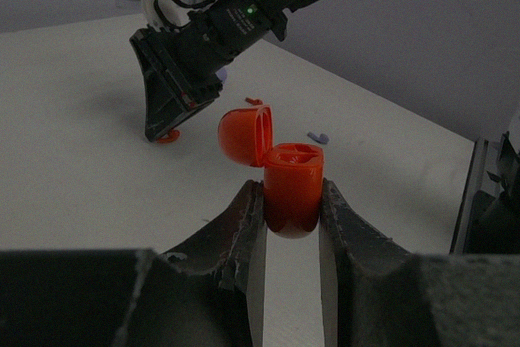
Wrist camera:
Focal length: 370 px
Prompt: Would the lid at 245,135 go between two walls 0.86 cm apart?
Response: No

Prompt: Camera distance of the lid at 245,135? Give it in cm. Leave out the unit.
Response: 12.1

